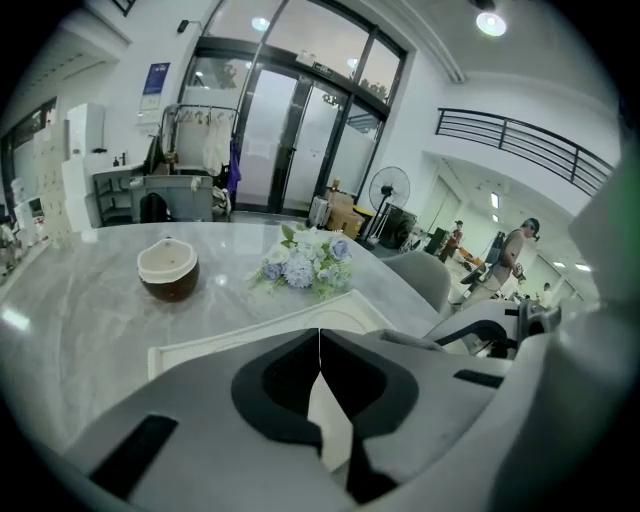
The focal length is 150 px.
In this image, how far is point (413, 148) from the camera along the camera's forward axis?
101.78 inches

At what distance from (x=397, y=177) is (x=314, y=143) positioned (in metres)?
1.545

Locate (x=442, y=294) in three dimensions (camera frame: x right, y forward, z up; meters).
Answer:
(0.530, 0.525, -0.169)

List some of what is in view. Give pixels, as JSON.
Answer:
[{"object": "blue sign", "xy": [155, 78]}]

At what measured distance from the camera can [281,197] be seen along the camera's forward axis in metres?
2.584

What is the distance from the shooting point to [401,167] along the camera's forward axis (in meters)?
2.769

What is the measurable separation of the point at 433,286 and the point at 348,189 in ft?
9.540

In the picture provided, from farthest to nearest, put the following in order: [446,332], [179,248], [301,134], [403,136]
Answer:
[403,136], [301,134], [179,248], [446,332]

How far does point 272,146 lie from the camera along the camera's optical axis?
203.9 centimetres

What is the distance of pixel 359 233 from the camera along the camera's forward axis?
2913 mm

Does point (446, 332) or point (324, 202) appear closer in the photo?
point (446, 332)

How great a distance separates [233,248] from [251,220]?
219.2 centimetres

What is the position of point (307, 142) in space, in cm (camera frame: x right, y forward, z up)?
(-17.4, 218.9, 189.1)

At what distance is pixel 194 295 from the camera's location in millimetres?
207

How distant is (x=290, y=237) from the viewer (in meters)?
0.312

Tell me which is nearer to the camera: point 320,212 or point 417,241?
point 320,212

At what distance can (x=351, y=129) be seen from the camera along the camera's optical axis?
2.292m

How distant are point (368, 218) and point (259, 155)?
7.298 feet
